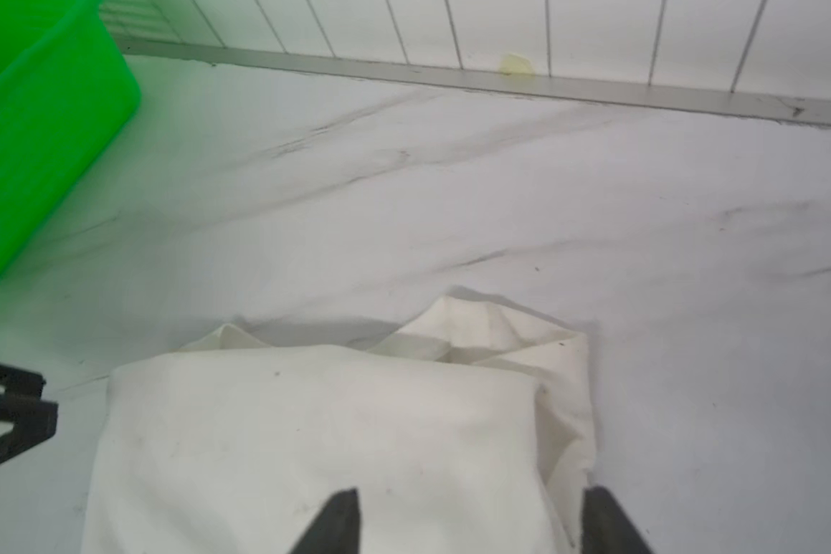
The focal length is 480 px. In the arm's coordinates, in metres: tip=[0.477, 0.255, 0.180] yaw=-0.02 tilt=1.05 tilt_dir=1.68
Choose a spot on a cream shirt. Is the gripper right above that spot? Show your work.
Cream shirt: pixel (307, 480)
Going straight down, the gripper lands at: (540, 541)
Error right in the image ≈ -0.125 m
Error up in the image ≈ 0.029 m
Image right, in the arm's axes = (cos(yaw), sin(yaw)) = (cos(-0.02), sin(-0.02)) = (1.000, -0.020)
Image up, in the arm's axes = (-sin(yaw), cos(yaw)) = (0.020, 1.000)
Move = error right × image right + error up × image up = -0.125 × (1.000, -0.020) + 0.029 × (0.020, 1.000) = (-0.124, 0.032) m
Target = tip + move = (0.477, 0.255) + (-0.124, 0.032) = (0.353, 0.287) m
Length of the move = √((-0.124)² + 0.032²) = 0.128 m
Lined up (within 0.02 m)? 0.128 ≥ 0.02, so no
